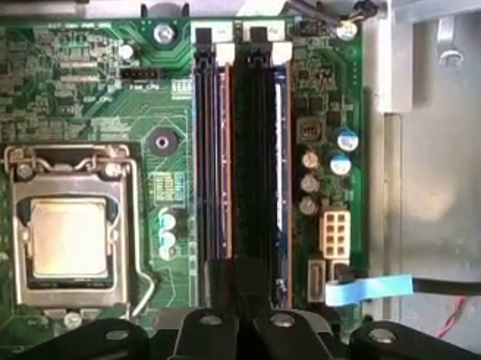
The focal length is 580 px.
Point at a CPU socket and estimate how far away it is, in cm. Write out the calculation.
Position in the image: (75, 192)
Opposite edges: (72, 145), (86, 308)
Size in the image = √((86 − 72)² + (308 − 145)²) = 164 px
Real size ≈ 6.7 cm
Depth = focal length × real size / size in the image = 580 × 6.7 / 164 = 23.7 cm
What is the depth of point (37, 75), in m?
0.233
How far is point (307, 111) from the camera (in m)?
0.230
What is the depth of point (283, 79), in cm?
20.8
